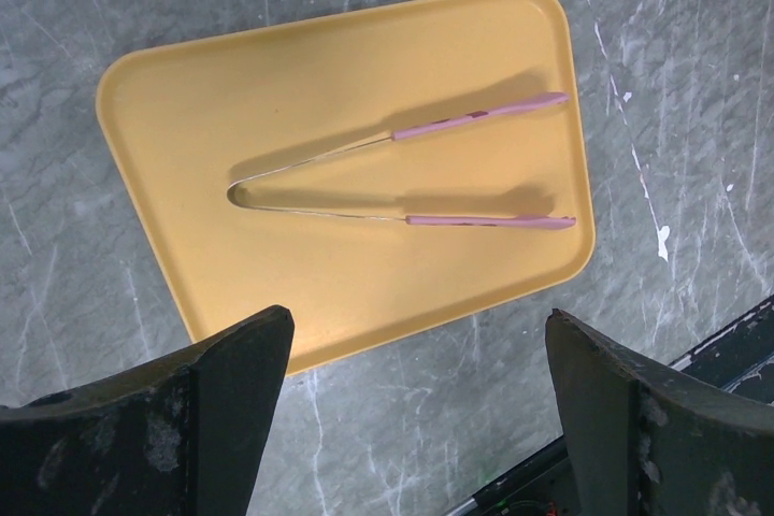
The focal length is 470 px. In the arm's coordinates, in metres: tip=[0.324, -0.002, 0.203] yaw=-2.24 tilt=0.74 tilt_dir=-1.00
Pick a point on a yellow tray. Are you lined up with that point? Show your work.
Yellow tray: pixel (223, 106)
Going straight down, the gripper lands at: (352, 233)
Gap right in the image ≈ -0.080 m
Gap up in the image ≈ 0.083 m
Image right, in the arm's axes = (cos(yaw), sin(yaw)) = (cos(-2.24), sin(-2.24)) = (-0.620, -0.784)
Image up, in the arm's axes = (-sin(yaw), cos(yaw)) = (0.784, -0.620)
Move = gap right * image right + gap up * image up = -0.080 * (-0.620, -0.784) + 0.083 * (0.784, -0.620) = (0.115, 0.011) m
New position = tip + move = (0.324, -0.002) + (0.115, 0.011) = (0.439, 0.009) m
Length of the move = sqrt(0.115^2 + 0.011^2) = 0.116 m
Lined up (within 0.02 m)? 0.116 >= 0.02, so no
